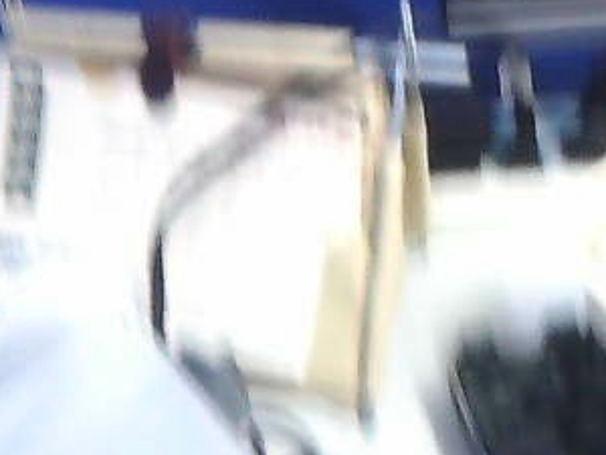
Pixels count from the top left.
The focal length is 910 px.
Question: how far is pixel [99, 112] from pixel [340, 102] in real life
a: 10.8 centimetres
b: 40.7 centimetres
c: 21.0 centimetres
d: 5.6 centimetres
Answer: a

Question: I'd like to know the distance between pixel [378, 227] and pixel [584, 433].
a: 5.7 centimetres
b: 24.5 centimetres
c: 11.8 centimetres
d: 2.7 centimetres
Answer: c

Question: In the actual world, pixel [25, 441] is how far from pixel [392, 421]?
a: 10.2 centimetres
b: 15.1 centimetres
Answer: b

